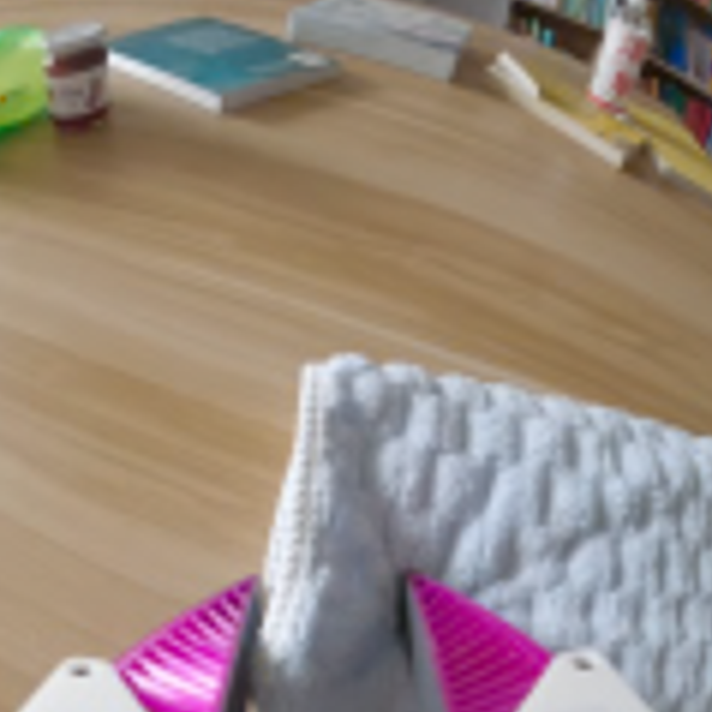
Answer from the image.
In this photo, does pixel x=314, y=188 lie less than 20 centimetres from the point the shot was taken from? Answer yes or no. no
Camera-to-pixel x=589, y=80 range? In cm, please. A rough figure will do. around 77 centimetres
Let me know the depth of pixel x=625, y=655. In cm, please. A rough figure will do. around 16 centimetres
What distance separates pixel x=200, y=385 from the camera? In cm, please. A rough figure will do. around 25 centimetres
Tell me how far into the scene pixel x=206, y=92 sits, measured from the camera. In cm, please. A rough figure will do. around 41 centimetres
